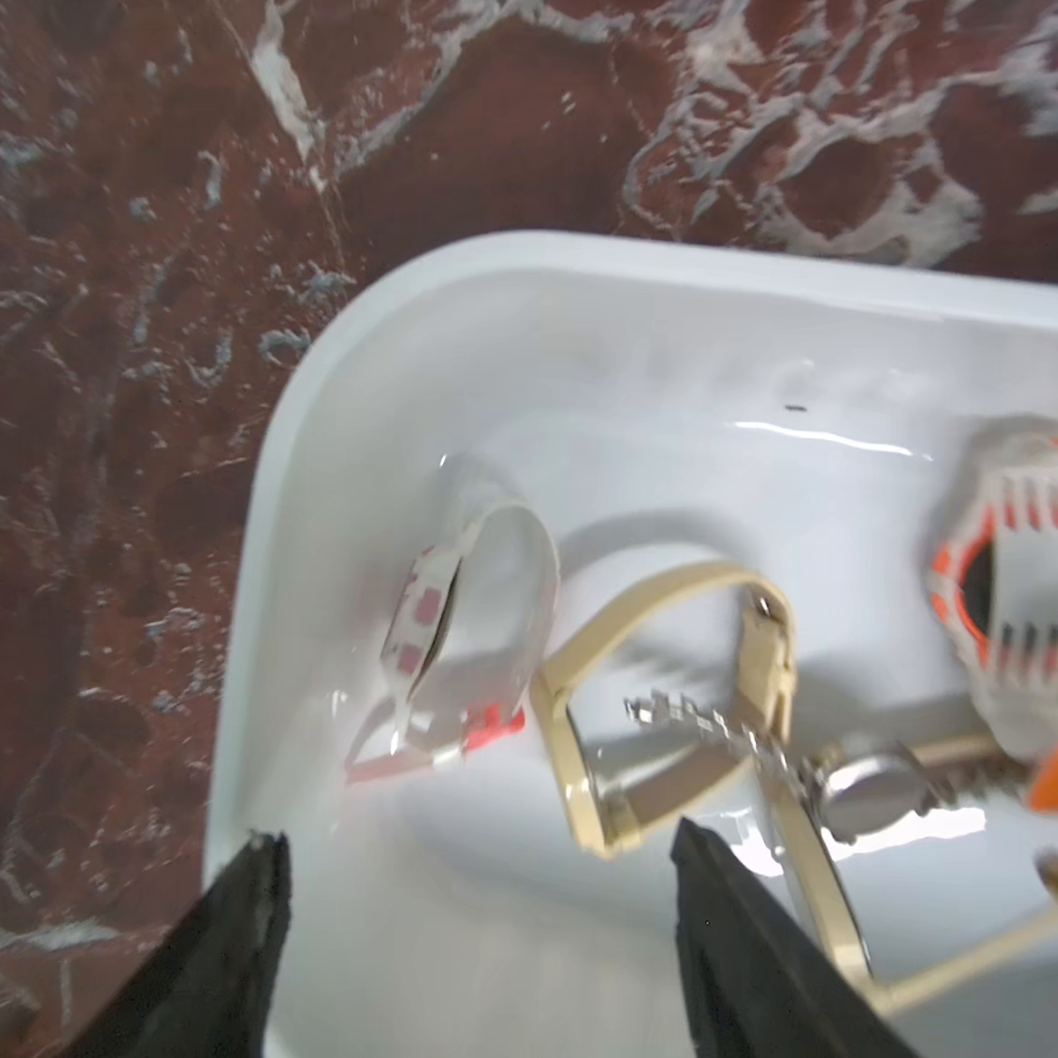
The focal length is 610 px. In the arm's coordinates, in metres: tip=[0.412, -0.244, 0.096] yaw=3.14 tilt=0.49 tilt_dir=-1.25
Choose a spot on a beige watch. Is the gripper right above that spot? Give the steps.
Beige watch: pixel (617, 818)
Spot straight below the gripper: (519, 722)
Offset right in the picture ≈ 0.023 m
Offset up in the picture ≈ -0.020 m
Picture right, in the arm's axes = (cos(yaw), sin(yaw)) = (cos(3.14), sin(3.14)) = (-1.000, 0.002)
Picture up, in the arm's axes = (-sin(yaw), cos(yaw)) = (-0.002, -1.000)
Move = offset right × picture right + offset up × picture up = 0.023 × (-1.000, 0.002) + (-0.020) × (-0.002, -1.000) = (-0.023, 0.020) m
Goal = tip + move = (0.412, -0.244) + (-0.023, 0.020) = (0.389, -0.224) m
Length of the move = √((-0.023)² + 0.020²) = 0.030 m
Lined up (within 0.02 m)? 0.030 ≥ 0.02, so no
